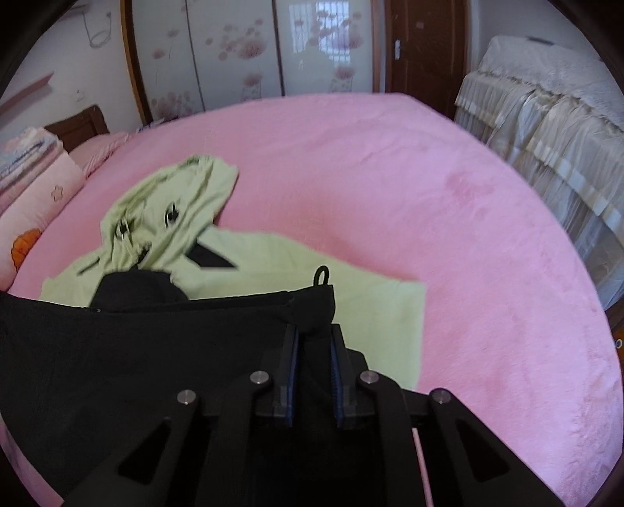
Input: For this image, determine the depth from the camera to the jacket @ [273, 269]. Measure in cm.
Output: 22
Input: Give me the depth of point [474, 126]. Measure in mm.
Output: 1023
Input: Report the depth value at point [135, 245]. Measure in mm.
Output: 278
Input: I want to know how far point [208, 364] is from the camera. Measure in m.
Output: 0.15
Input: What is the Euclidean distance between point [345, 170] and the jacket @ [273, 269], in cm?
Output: 23
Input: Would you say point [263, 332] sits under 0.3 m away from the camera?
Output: Yes.
